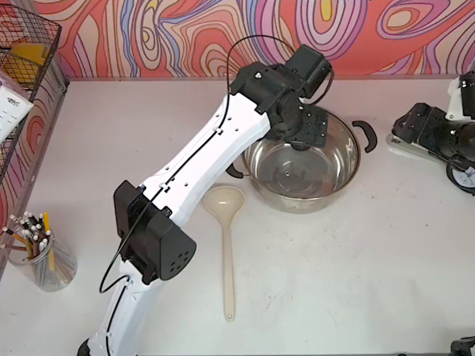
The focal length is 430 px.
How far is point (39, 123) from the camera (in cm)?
115.6
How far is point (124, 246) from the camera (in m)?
0.57
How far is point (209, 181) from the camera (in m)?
0.54
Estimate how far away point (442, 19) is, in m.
1.13
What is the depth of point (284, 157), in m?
1.03
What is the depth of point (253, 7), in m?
1.10
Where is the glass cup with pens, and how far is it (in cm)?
(32, 234), 75.0 cm
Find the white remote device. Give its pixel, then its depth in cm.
(3, 113), 69.5 cm
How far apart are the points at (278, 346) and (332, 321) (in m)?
0.11
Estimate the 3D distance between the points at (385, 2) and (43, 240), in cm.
92.9
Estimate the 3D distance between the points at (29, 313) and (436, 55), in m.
1.17
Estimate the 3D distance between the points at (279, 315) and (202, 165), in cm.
45.6
